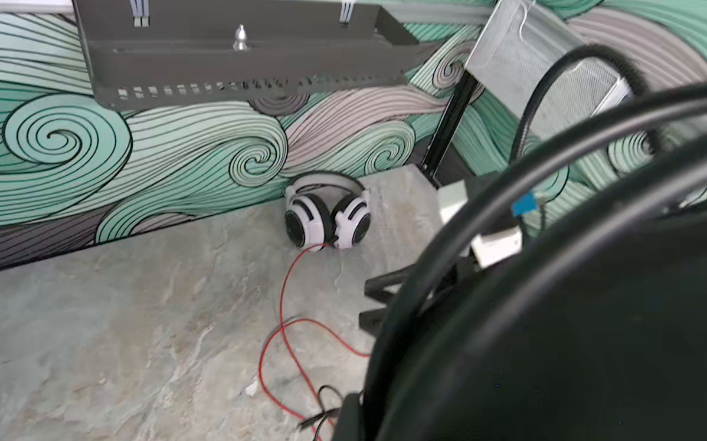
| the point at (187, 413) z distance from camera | 555 mm |
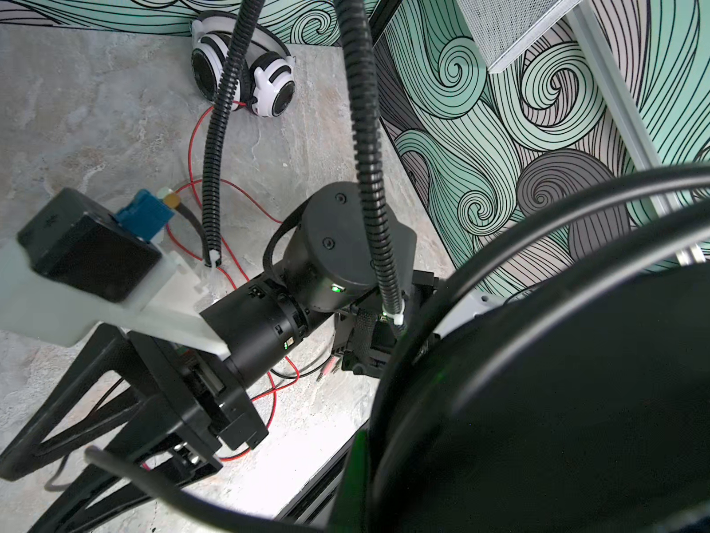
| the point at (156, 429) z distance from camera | 145 mm |
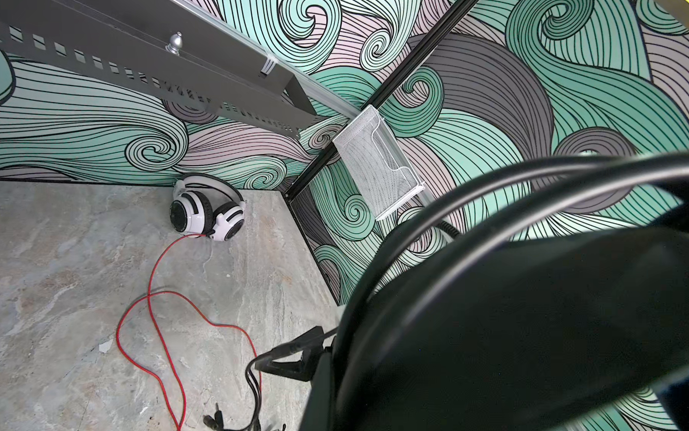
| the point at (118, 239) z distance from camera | 494 mm |
